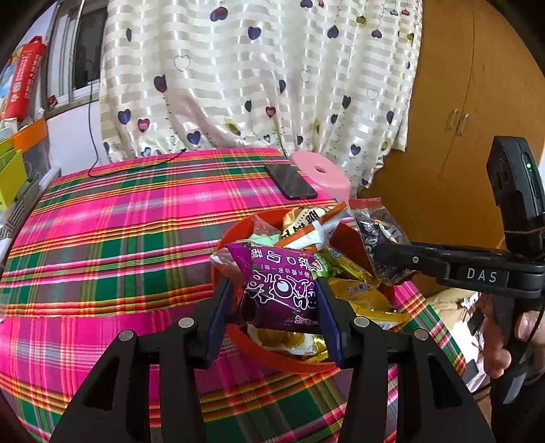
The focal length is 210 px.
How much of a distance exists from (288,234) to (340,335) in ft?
0.53

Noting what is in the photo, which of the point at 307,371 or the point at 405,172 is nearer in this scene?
the point at 307,371

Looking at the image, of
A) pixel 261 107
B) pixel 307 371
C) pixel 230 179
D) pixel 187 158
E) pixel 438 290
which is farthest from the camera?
pixel 438 290

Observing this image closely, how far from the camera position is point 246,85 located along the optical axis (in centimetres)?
56.6

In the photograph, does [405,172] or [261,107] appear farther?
[405,172]

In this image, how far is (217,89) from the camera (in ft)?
1.75

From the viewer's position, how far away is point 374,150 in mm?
829

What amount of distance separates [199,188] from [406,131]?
93.1cm

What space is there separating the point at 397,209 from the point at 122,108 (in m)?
1.20

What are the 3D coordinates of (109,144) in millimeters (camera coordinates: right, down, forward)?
(-534, -277, 496)

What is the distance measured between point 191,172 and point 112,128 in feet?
1.22

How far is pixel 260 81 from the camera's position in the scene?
22.86 inches

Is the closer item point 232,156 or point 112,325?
point 112,325

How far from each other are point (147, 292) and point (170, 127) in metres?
0.59

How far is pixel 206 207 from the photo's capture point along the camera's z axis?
0.37 metres

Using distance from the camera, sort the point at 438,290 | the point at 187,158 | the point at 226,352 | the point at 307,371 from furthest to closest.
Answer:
the point at 438,290
the point at 187,158
the point at 226,352
the point at 307,371

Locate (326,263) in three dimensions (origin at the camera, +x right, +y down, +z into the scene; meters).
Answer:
(0.068, 0.043, 0.248)

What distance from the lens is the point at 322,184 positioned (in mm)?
634

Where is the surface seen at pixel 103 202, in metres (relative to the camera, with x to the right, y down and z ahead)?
(-0.352, -0.056, 0.334)

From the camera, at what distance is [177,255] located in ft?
0.91

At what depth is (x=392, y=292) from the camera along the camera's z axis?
0.21 metres

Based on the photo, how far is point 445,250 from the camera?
4.00 inches

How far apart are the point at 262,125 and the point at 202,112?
25.8 cm
